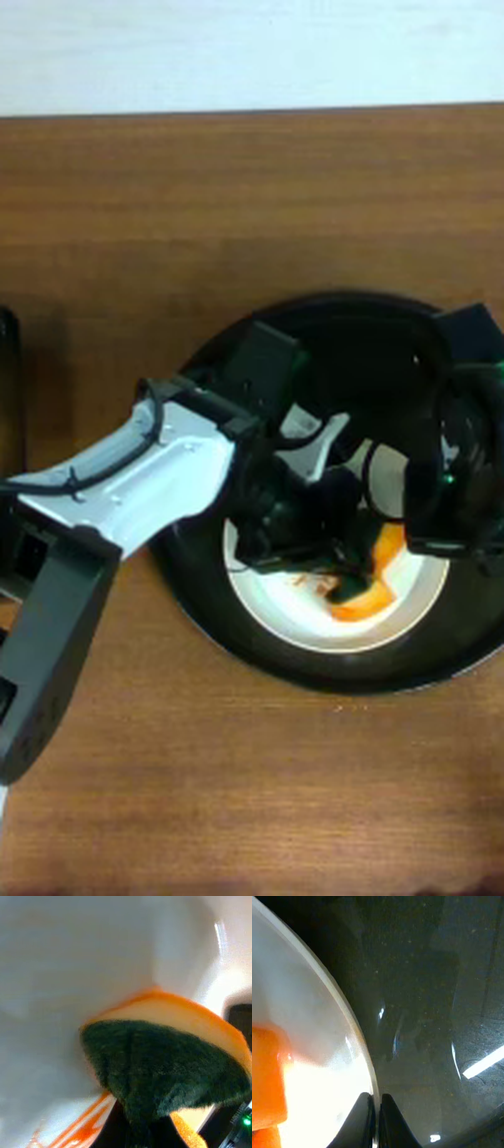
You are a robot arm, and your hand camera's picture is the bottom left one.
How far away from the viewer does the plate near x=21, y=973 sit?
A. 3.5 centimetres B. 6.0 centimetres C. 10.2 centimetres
B
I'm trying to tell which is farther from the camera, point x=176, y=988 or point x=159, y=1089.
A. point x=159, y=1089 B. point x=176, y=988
B
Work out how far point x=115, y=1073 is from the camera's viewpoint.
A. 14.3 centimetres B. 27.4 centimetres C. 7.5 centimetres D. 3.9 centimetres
C
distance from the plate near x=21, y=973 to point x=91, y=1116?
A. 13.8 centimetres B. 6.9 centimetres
B
